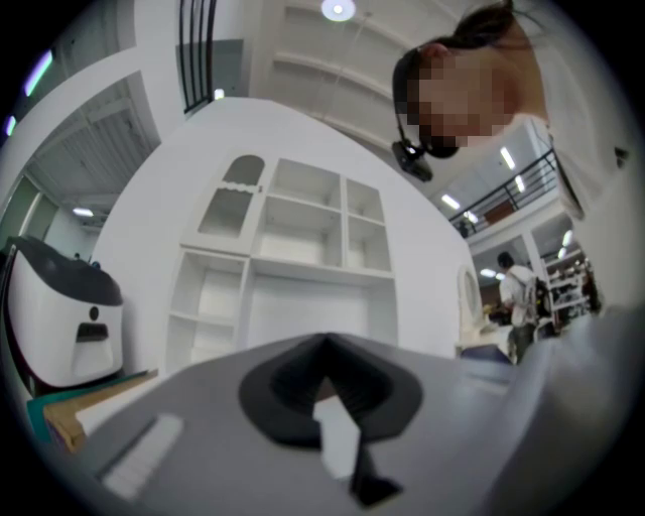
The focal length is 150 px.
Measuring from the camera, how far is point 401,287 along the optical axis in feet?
3.312

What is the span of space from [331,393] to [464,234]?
5.735m

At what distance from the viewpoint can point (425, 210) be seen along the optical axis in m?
1.559

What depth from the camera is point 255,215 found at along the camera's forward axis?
23.01 inches

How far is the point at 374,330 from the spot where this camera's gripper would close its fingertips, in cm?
82.2

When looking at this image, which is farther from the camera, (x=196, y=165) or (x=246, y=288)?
(x=196, y=165)

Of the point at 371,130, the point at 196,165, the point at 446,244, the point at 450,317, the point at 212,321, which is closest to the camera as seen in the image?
the point at 212,321

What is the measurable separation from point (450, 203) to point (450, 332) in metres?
6.586

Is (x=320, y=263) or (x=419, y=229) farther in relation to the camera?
(x=419, y=229)

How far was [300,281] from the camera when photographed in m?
0.818

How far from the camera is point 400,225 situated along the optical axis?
1244 mm

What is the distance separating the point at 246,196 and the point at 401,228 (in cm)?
120.5

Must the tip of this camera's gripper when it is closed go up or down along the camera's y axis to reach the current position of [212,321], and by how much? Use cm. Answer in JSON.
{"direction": "down", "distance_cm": 15.7}

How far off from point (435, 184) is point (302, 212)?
20.678 feet

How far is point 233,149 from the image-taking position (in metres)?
0.673

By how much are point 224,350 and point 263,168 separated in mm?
949

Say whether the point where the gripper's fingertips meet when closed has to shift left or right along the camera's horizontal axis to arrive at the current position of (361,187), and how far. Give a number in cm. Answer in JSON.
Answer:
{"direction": "right", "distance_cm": 24.8}

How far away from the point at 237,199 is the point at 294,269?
1.421 feet

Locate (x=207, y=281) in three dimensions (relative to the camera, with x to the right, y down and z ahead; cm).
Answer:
(-57.5, 11.1, 64.7)

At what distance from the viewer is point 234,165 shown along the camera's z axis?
2.205 feet

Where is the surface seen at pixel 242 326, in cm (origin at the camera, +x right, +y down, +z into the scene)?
(-30.8, 25.6, 51.7)

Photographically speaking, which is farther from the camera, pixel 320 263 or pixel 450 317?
pixel 450 317

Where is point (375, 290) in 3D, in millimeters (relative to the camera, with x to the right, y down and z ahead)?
(309, 185, 857)

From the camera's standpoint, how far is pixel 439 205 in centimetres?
535.5

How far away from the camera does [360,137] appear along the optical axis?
3.910 m

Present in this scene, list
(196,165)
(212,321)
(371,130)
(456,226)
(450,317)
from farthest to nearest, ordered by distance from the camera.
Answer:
(456,226) → (371,130) → (450,317) → (196,165) → (212,321)

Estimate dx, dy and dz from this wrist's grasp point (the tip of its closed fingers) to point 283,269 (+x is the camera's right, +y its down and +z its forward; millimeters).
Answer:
(-182, -8, 555)
